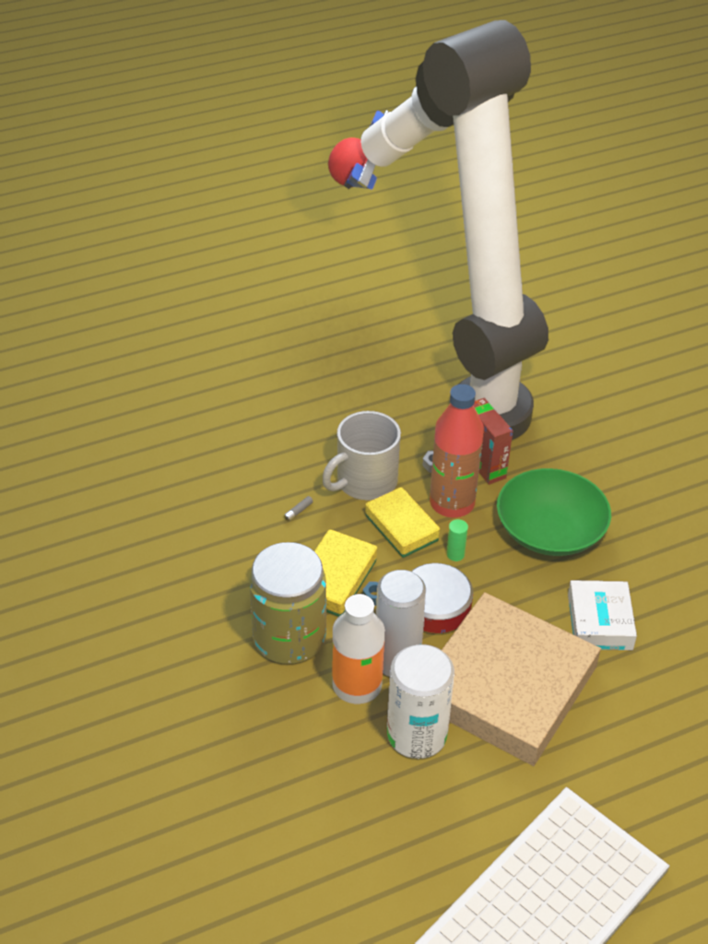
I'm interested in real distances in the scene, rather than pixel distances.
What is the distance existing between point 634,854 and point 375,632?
0.346m

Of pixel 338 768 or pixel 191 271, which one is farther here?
pixel 191 271

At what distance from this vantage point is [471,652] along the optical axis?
4.941 ft

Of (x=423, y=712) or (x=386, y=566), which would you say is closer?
(x=423, y=712)

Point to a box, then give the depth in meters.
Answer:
[515,677], 1.483 meters

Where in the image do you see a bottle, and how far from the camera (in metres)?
(358, 652), 1.432 metres

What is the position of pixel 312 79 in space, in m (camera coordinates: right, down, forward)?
(-0.077, -0.725, 2.475)

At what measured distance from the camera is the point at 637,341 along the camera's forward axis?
6.412ft

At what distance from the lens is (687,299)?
2.027 m

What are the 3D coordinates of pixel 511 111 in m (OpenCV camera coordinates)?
(0.282, -0.648, 2.407)

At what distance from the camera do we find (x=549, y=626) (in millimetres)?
1534

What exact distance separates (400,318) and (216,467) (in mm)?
403

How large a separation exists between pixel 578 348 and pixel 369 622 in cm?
68.9

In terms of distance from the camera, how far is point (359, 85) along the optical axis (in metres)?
2.463

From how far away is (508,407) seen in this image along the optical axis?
1.787 meters

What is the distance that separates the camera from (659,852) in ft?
4.512

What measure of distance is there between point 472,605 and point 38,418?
65.4cm

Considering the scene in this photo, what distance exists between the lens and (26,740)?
145.8 centimetres

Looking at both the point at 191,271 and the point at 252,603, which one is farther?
the point at 191,271
